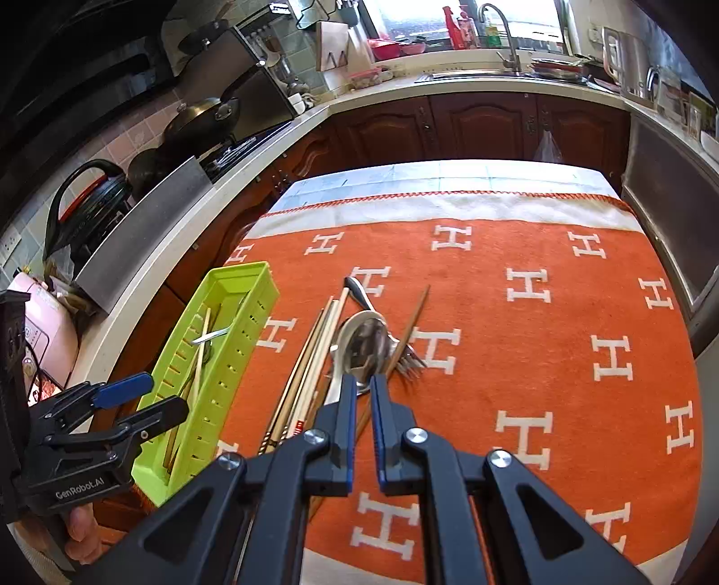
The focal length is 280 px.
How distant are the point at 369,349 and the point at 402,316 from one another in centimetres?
5.6

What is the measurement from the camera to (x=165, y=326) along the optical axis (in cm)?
39.8

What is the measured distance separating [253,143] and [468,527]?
920 mm

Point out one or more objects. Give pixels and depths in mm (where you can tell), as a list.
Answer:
- orange blanket (539, 338): 202 mm
- steel appliance (665, 225)
- lime green utensil tray (252, 315): 290 mm

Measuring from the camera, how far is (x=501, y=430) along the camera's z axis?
0.560 ft

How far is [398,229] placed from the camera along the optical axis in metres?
0.347

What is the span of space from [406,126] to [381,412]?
0.971 m

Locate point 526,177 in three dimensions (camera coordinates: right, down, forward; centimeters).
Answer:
(27.2, -21.6, 35.1)

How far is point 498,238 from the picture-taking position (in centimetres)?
28.6

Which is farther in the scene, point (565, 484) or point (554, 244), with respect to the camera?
point (554, 244)

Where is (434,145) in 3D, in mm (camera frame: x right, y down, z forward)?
(257, -573, 810)

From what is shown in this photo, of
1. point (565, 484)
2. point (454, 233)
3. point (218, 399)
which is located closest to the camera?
point (565, 484)

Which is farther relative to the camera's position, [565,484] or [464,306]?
[464,306]

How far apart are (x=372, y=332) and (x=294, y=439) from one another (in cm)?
15.6

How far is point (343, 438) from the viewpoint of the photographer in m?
0.080

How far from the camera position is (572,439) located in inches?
5.61

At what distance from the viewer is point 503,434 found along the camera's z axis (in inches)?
6.62

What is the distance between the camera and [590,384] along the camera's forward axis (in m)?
0.160
